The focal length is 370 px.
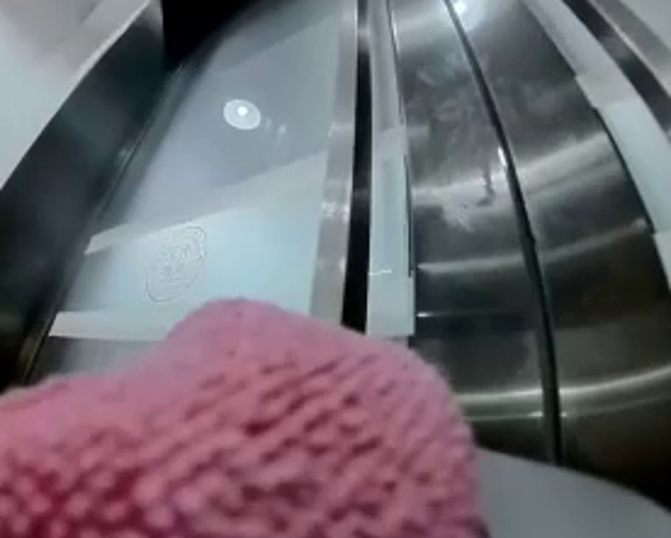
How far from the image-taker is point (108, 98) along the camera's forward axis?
2.857 feet

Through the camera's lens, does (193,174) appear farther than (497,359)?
Yes

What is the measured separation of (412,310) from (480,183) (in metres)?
0.125

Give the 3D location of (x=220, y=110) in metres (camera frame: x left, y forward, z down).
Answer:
(0.236, 0.694, -0.332)

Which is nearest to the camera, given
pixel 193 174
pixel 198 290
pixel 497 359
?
pixel 497 359

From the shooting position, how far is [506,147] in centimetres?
31.3

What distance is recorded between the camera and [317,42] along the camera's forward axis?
2.068 ft

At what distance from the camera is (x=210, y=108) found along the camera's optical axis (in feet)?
2.384

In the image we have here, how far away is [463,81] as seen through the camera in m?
0.376

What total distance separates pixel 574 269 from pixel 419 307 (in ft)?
0.380

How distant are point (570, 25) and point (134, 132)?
3.420 feet

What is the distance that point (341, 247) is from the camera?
24.3 cm

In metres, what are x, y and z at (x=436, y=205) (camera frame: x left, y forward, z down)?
(-0.091, 0.325, -0.055)

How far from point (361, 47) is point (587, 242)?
0.297 m

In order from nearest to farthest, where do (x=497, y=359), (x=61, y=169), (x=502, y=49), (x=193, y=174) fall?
(x=497, y=359), (x=502, y=49), (x=193, y=174), (x=61, y=169)

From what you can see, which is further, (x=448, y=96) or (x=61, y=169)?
(x=61, y=169)

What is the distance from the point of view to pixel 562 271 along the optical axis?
247 millimetres

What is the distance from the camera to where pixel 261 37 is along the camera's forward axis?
79.4cm

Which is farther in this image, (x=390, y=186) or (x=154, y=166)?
(x=154, y=166)

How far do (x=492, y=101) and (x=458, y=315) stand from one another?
0.735 ft

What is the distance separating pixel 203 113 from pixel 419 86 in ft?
1.731

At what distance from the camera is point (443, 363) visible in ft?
0.861

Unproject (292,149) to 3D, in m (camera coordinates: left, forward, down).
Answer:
(0.057, 0.496, -0.168)
